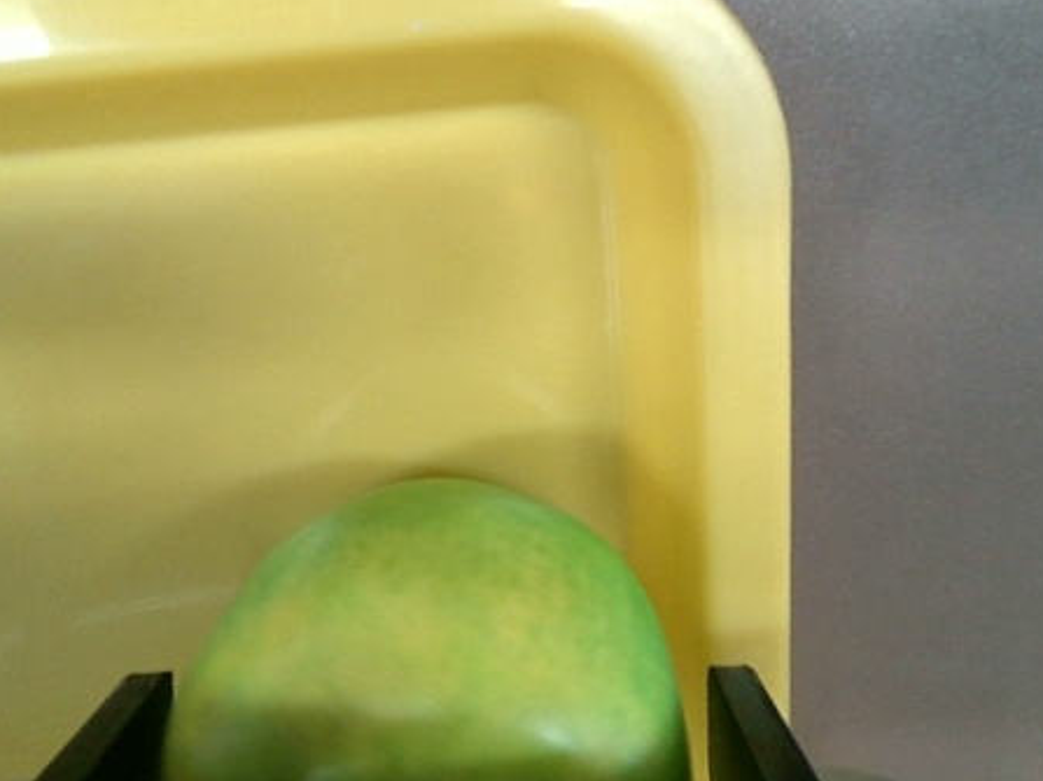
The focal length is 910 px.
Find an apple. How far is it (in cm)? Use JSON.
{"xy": [428, 721], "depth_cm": 11.0}
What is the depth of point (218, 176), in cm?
15.4
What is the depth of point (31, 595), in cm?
17.6
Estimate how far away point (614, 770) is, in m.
0.114
